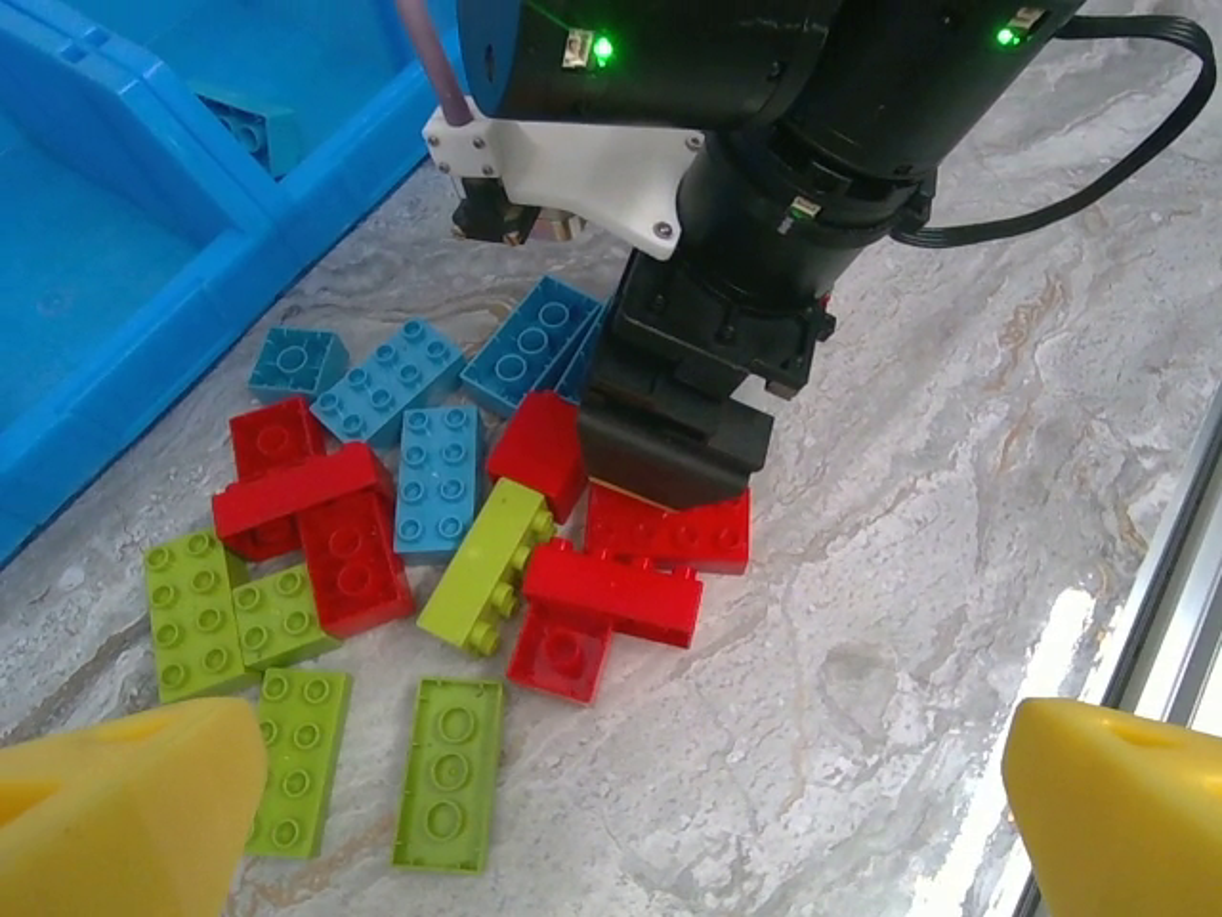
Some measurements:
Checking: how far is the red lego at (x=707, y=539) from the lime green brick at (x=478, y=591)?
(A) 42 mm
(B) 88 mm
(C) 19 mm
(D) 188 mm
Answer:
B
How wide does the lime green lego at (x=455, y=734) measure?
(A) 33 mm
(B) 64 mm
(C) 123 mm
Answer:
A
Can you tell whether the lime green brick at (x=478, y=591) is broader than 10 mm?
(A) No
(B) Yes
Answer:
B
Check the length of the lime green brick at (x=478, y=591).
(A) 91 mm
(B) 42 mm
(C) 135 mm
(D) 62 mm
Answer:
D
